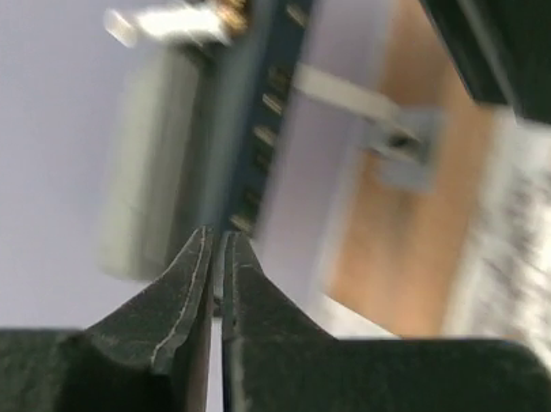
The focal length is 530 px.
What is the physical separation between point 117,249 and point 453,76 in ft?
1.403

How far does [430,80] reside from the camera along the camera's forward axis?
0.655 meters

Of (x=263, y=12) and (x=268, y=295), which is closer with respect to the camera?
(x=268, y=295)

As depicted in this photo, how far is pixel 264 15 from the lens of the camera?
0.382 meters

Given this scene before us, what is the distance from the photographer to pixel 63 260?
2.095ft

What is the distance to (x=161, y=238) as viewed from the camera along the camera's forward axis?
0.412 m

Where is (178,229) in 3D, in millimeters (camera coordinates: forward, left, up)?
(422, 77, -18)

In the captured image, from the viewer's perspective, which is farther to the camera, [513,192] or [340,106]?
[340,106]

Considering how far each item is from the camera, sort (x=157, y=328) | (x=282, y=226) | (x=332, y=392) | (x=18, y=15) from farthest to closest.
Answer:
(x=282, y=226)
(x=18, y=15)
(x=157, y=328)
(x=332, y=392)

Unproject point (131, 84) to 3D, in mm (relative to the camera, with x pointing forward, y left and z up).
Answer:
(489, 136, 114)

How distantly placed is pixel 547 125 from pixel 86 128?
577 millimetres

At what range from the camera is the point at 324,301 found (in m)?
0.787

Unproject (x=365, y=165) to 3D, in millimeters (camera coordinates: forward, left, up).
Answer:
(739, -122, 57)

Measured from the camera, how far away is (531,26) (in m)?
0.128

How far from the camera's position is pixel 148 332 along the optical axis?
80 mm

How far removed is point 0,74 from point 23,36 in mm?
51

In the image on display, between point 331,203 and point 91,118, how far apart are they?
1.195 feet

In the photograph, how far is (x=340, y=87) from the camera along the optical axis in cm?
59.3

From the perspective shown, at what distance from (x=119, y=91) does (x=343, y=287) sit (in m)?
0.390

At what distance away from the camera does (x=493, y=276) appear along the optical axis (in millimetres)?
546

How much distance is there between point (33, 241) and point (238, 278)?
1.924 feet

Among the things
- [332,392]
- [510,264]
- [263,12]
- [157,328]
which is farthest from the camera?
[510,264]

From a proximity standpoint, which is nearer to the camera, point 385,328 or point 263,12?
point 263,12
